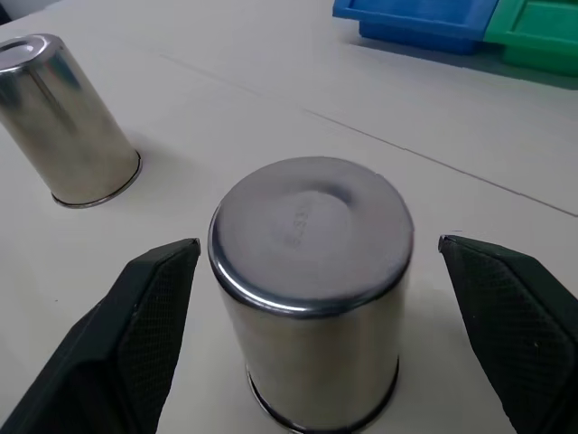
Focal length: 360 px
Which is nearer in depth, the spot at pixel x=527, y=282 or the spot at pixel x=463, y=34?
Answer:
spot at pixel x=527, y=282
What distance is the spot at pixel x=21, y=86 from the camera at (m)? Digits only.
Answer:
0.177
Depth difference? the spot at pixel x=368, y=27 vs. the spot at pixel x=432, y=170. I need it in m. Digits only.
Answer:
0.119
